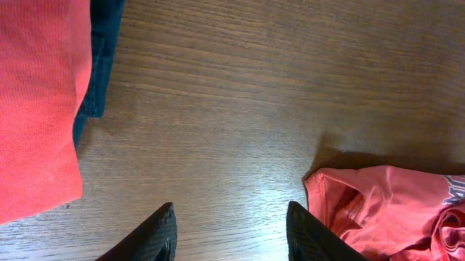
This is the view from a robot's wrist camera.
A card covers exactly one half of the image, right or left. Which half must it be if the part of the red fabric near [46, 54] is showing?
Options: left | right
=> right
Suppose a robot drags the dark garment near [99, 80] a little to the right. Relative to the image, is that away from the centre or toward the centre?
Options: toward the centre | away from the centre
=> toward the centre
